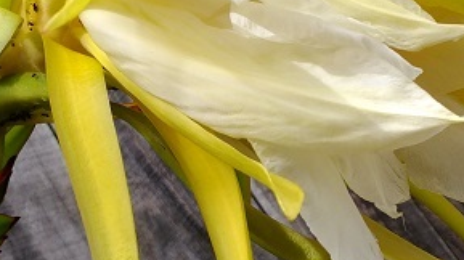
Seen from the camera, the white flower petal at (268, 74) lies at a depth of 486 mm.
